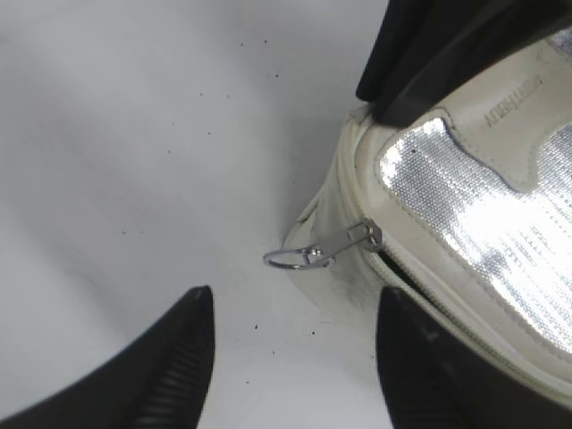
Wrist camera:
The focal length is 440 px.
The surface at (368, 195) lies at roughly 16.5 cm from the camera.
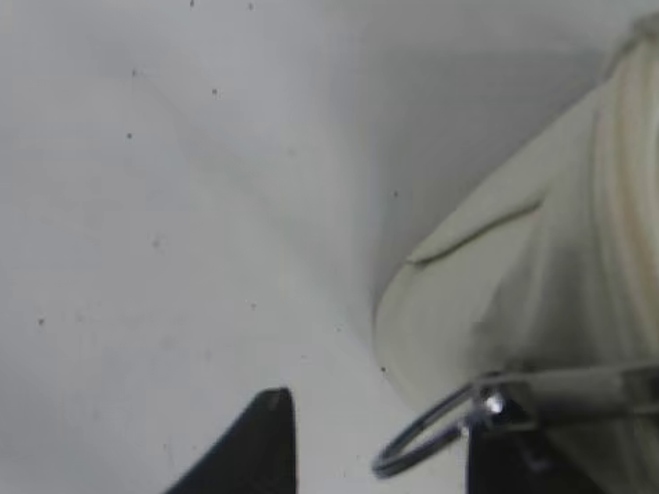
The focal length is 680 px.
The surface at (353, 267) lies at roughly 21.9 cm from the camera.
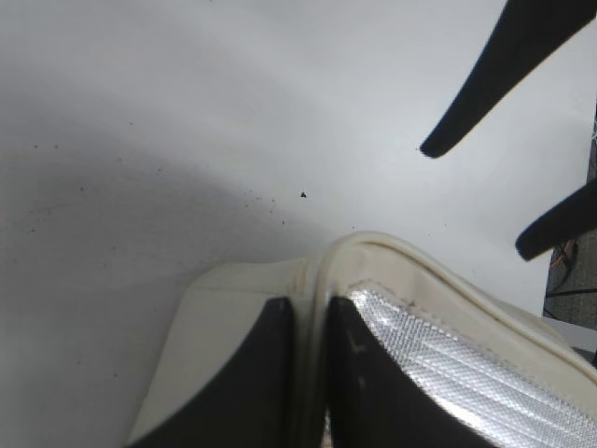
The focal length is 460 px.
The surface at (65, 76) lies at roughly 23.9 cm from the camera.
